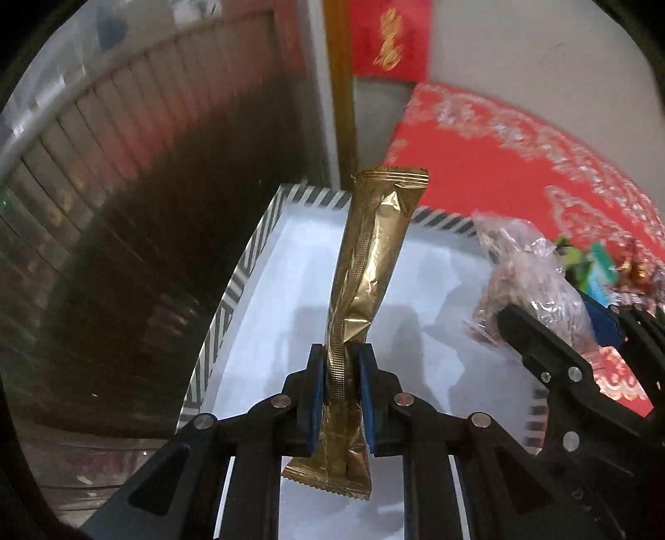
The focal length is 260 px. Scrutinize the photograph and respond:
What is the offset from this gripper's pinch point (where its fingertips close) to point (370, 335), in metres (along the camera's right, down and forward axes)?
(0.022, 0.000, 0.043)

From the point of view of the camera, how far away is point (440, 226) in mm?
183

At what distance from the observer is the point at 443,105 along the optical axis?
0.340 meters

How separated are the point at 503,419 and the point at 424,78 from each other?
24.18 inches

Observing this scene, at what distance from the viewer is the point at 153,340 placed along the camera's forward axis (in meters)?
0.259

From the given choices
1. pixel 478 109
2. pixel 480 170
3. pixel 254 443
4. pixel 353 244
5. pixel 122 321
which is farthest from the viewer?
pixel 478 109

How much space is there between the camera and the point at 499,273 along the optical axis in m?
0.122

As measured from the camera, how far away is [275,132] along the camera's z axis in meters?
0.388

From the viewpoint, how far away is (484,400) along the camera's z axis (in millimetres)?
144

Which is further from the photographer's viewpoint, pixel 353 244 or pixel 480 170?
pixel 480 170

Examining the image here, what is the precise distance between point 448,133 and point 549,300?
0.301 m

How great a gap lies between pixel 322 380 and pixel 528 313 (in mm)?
98

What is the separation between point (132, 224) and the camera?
0.196 metres

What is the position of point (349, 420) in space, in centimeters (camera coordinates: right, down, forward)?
(0.5, 5.9, 10.0)

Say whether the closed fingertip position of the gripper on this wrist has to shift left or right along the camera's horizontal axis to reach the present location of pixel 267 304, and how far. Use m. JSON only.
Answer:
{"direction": "left", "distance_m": 0.053}

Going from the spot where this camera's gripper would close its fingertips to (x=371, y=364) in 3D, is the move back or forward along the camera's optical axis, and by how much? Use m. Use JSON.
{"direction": "back", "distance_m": 0.031}

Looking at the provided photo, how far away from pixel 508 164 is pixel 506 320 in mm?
286

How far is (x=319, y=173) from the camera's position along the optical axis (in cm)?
64.9

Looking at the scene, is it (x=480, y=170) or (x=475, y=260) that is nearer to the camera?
(x=475, y=260)

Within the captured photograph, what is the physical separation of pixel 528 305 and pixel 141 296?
1.138ft

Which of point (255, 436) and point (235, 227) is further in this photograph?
point (235, 227)

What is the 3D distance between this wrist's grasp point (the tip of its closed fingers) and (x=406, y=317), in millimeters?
68

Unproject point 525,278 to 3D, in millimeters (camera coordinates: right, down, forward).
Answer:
(98, -4, 107)

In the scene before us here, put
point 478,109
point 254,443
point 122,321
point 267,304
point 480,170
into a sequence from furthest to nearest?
1. point 478,109
2. point 480,170
3. point 122,321
4. point 267,304
5. point 254,443

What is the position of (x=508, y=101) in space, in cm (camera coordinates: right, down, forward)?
(39.0, -42.2, 37.0)

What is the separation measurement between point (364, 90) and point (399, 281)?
0.573 meters

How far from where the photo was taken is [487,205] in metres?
0.228
